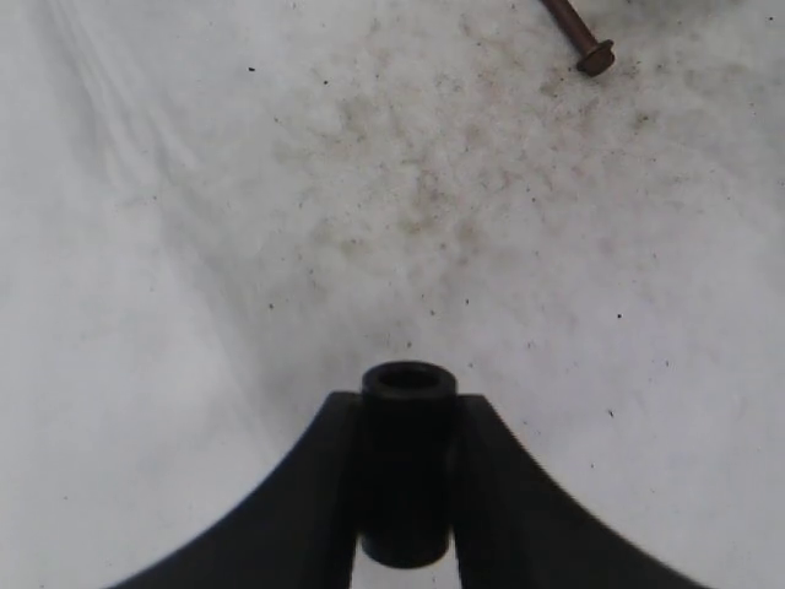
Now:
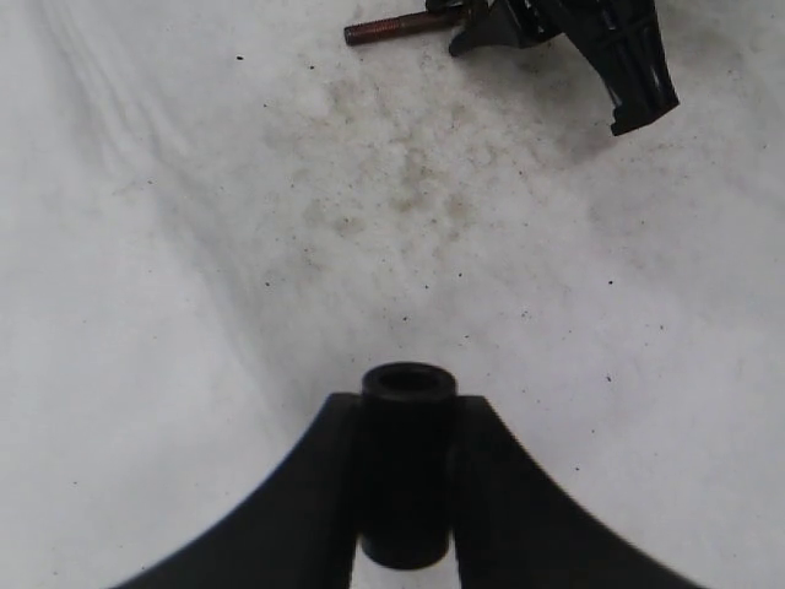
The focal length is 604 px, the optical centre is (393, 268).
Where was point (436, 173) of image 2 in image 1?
[447, 197]
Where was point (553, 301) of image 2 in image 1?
[560, 334]
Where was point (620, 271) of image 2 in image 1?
[628, 304]
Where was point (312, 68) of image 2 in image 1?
[325, 83]
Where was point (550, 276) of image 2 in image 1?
[558, 308]
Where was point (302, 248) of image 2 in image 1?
[307, 269]
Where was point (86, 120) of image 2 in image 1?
[92, 128]
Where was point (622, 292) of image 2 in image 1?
[630, 328]
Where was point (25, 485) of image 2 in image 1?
[16, 502]
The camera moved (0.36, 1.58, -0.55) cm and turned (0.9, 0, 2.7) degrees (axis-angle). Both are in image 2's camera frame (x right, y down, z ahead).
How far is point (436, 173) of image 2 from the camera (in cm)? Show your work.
Same point in image 1: (447, 197)
Lens distortion: small
Corrected for the turn = (447, 197) rotated by (-0.9, 0, -2.7) degrees = (444, 204)
Parallax in y = 204 - 173 = 31 px
Pixels from centre = 204 - 268 = -64 px
Depth = (focal length · move down - pixels from centre · move ahead) / parallax = (604 · 1.58 - (-64) · (-0.55)) / 31 = (954.32 - 35.2) / 31 = 919.12 / 31 = 29.6 cm
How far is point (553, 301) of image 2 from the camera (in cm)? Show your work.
Same point in image 1: (560, 334)
Lens distortion: small
Corrected for the turn = (560, 334) rotated by (-0.9, 0, -2.7) degrees = (563, 336)
Parallax in y = 336 - 301 = 35 px
Pixels from centre = 336 - 268 = 68 px
Depth = (focal length · move down - pixels from centre · move ahead) / parallax = (604 · 1.58 - 68 · (-0.55)) / 35 = (954.32 - (-37.4)) / 35 = 991.72 / 35 = 28.3 cm
